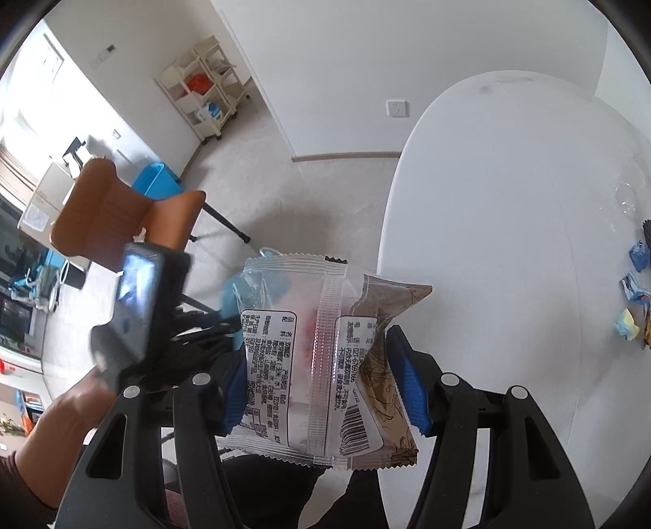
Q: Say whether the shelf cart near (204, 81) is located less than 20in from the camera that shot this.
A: no
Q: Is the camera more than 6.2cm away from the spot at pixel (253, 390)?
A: yes
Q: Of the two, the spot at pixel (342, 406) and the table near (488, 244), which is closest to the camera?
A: the spot at pixel (342, 406)
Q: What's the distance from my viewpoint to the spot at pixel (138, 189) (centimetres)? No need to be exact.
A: 157cm
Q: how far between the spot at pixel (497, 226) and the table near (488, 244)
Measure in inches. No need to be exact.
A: 1in
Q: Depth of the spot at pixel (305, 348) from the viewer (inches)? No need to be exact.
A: 4in
